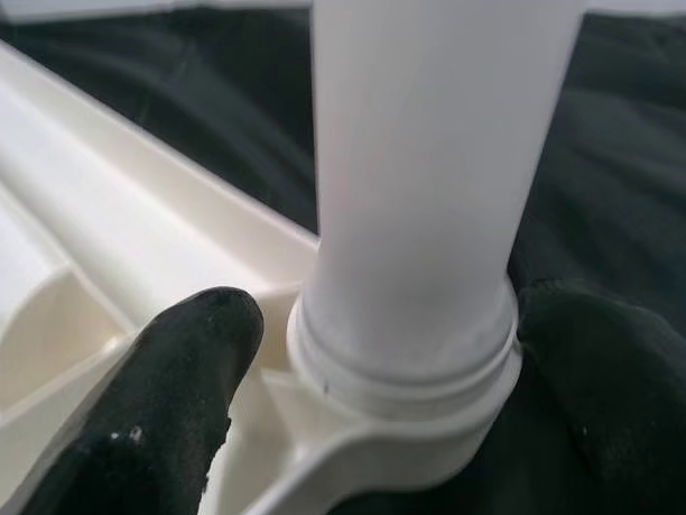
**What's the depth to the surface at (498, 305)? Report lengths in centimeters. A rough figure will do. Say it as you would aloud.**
Eight centimetres.

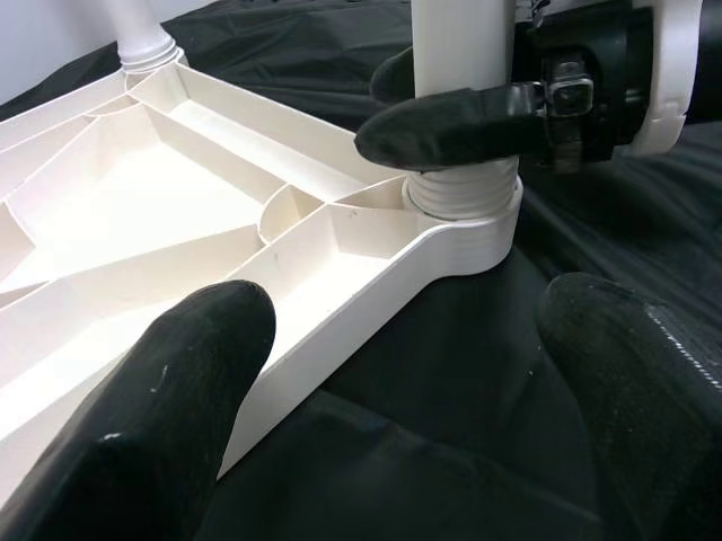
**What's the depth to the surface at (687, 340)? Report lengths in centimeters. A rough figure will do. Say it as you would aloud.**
Six centimetres.

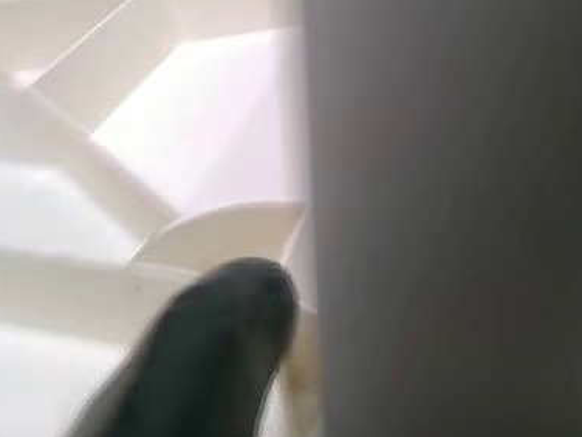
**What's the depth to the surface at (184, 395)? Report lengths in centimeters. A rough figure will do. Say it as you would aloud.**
Six centimetres.

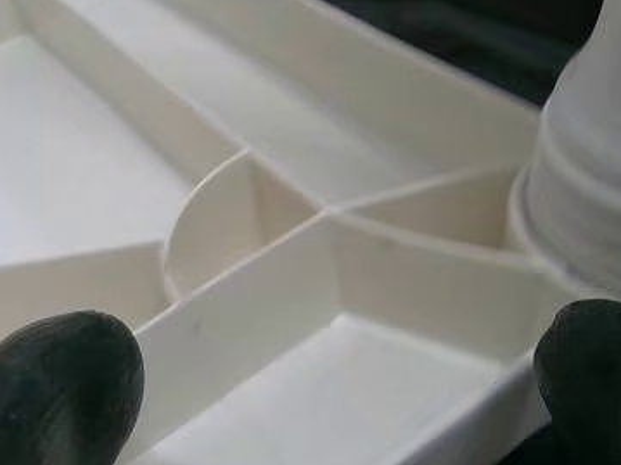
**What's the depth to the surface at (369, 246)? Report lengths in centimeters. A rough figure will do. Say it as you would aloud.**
Fifteen centimetres.

